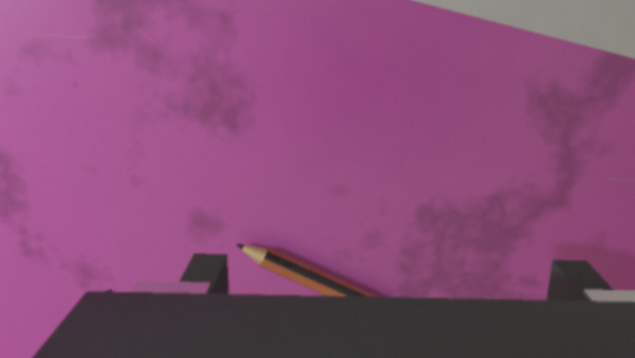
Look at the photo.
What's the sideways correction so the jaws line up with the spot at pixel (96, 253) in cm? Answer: left 13.5
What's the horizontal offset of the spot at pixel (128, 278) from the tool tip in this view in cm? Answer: left 12.1
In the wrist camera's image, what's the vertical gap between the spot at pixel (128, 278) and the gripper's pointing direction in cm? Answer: down 5.3
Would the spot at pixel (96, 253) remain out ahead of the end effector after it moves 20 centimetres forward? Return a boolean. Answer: false
